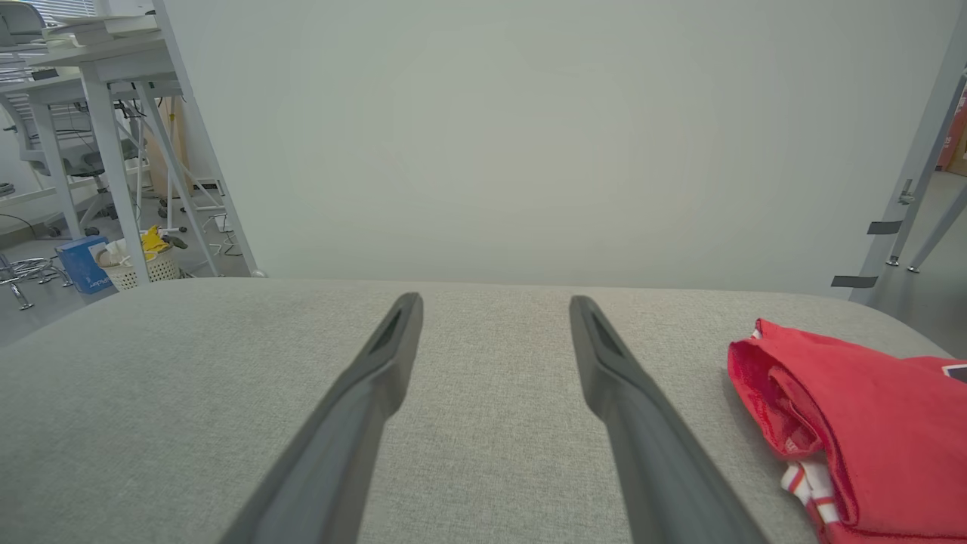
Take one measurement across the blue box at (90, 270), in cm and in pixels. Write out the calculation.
Actual size ≈ 21.0 cm
Edges: (79, 240), (98, 290)
Size in pixels = sqrt((98 - 79)^2 + (290 - 240)^2) = 53 px
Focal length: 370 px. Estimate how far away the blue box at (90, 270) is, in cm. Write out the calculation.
Depth = focal length * actual size / size in pixels = 370 * 21.0 / 53 = 146.6 cm
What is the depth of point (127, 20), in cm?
70.8
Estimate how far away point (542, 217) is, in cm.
64.0
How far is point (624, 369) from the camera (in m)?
0.080
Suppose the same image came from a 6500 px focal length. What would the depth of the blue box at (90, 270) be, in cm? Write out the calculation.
Depth = focal length * actual size / size in pixels = 6500 * 21.0 / 53 = 2575.5 cm
